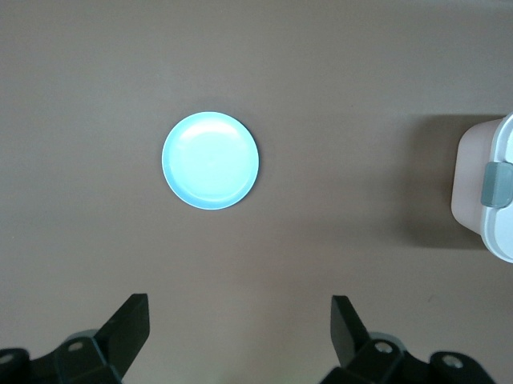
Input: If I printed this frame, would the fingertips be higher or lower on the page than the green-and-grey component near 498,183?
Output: Lower
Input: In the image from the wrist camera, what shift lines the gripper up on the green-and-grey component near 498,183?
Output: Right: 346 mm, up: 55 mm
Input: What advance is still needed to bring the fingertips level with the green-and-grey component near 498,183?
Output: 275 mm
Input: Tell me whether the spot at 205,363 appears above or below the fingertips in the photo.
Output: Below
